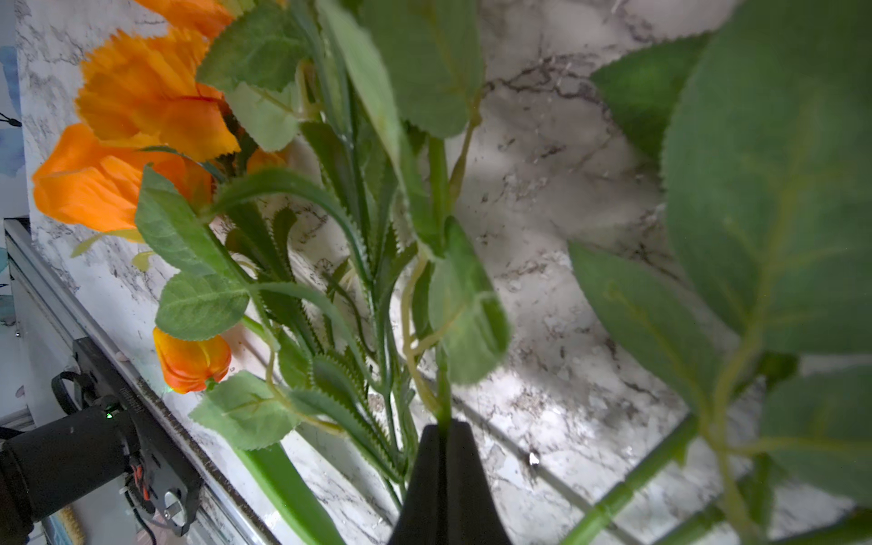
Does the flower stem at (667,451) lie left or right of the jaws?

right

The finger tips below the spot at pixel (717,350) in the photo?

yes

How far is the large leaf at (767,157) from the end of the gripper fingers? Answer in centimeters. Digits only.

9.7

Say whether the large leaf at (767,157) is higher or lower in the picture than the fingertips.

higher

